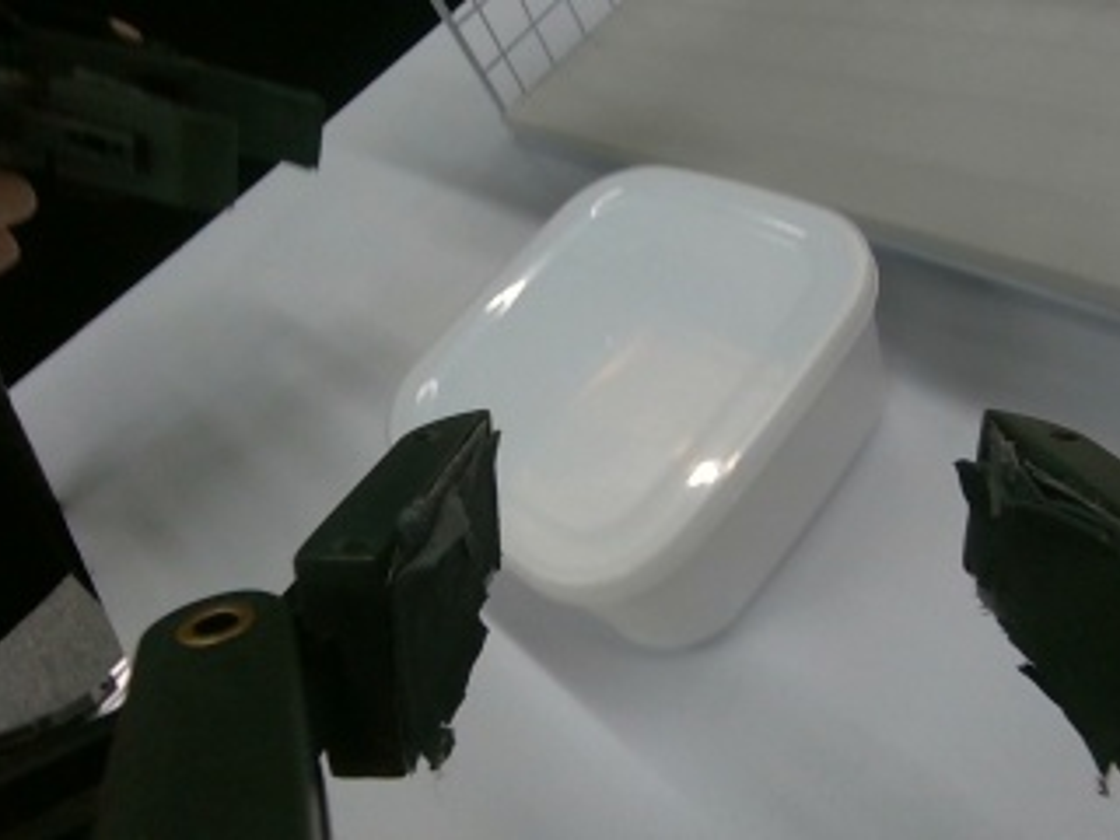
* **the white container distance from viewpoint:** 20.0 centimetres
* **the white container real width:** 12.3 centimetres
